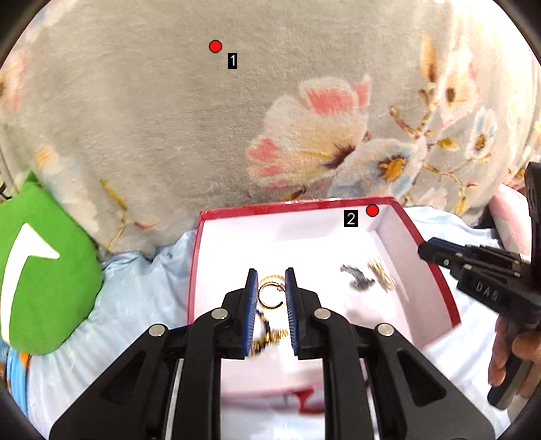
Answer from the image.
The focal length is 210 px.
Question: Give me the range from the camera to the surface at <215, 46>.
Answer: About 0.158 meters

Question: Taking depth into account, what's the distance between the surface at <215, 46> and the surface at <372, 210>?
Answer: About 0.340 meters

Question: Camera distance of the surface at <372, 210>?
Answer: About 0.336 meters

